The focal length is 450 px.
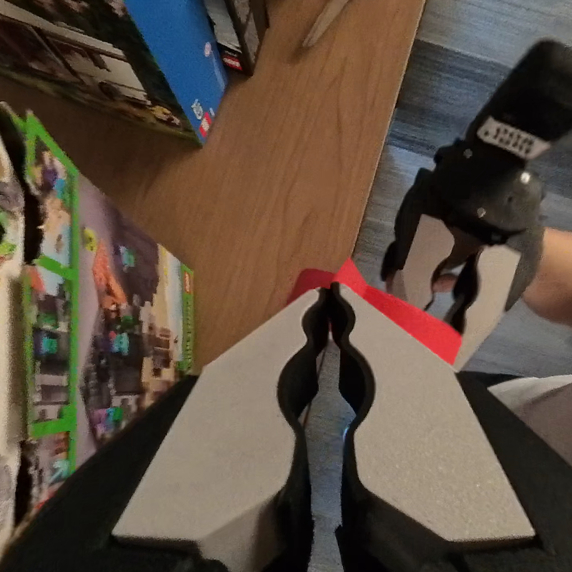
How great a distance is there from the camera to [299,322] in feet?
0.372

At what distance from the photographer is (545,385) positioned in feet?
1.412

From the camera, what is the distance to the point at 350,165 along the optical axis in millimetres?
462

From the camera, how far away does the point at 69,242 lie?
22.6cm

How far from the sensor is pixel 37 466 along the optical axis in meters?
0.184

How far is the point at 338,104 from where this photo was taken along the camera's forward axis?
0.477m

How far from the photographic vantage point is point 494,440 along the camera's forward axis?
0.073 metres

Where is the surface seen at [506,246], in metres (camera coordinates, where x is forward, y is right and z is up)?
(0.270, 0.140, 0.023)

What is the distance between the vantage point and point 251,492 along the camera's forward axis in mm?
69

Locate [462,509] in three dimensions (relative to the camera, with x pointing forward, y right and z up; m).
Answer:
(0.062, 0.027, -0.034)

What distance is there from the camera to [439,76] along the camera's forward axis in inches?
70.41

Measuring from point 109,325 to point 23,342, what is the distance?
0.245ft

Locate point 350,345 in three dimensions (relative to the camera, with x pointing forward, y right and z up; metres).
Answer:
(0.103, 0.016, -0.015)
